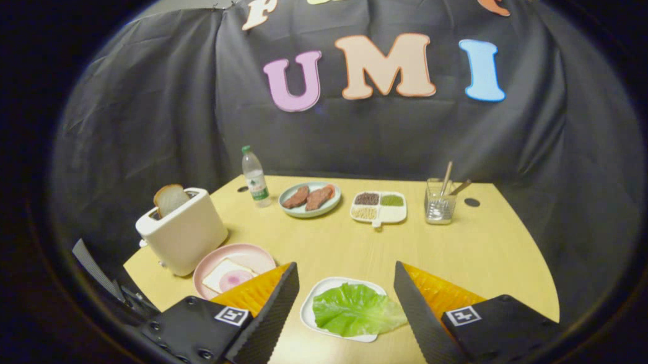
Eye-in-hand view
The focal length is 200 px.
Compute the depth of the spot at pixel <415, 103> in camera coordinates. 25.5 inches
Range to the pink plate? 17.4 inches
How far does the spot at pixel <378, 59> lie from the point of view of this shot? 24.3 inches
Between the white tray at <315, 299> and the spot at pixel <492, 238>, which is further from where the shot was taken? The spot at pixel <492, 238>
So how far away from us is the round pink slice in this picture? 13.9 inches
